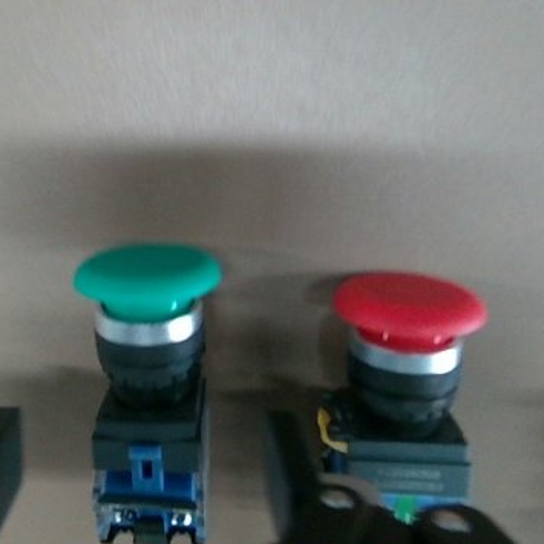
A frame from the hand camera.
Is the red-capped button at [409, 380] less than 3.7 centimeters from where the fingers end?
=> no
Compute the depth of the small push button at [147, 389] in camera coordinates. (Unit: cm) Number only.
=> 15.5
What lateral and vertical jog brings the TCP onto the line toward the small push button at [147, 389] (cm)? Number only. Positive means left and up.
=> (-0.1, 1.7)
